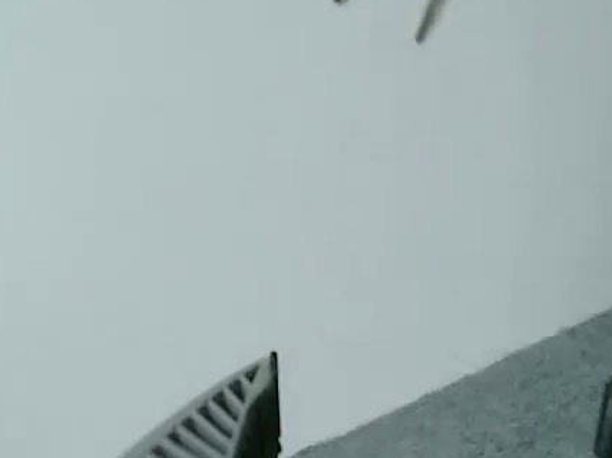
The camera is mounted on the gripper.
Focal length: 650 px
[request] How far is the spot at pixel 409,59 from the spot at pixel 455,186? Report lengths in cm.
[reply] 10 centimeters
[request] How far away from the viewer does the spot at pixel 531,140 sit? Report lengths in cm.
[reply] 47 centimeters
[request] What is the depth value of the spot at pixel 348,291? Report lengths in cm.
[reply] 50 centimeters
[request] Estimate the camera's range to the spot at pixel 409,59. Report lengths in cm.
[reply] 46 centimeters
[request] Let me know whether the spot at pixel 455,186 is farther from the camera than 31 centimeters.
[reply] yes
[request] Find the depth of the spot at pixel 125,149. Report lengths in cm.
[reply] 48 centimeters
[request] Let me know whether the spot at pixel 515,422 is farther from the camera than 20 centimeters.
[reply] yes
[request] depth from camera for the spot at pixel 465,428
Report lengths in cm.
[reply] 46 centimeters
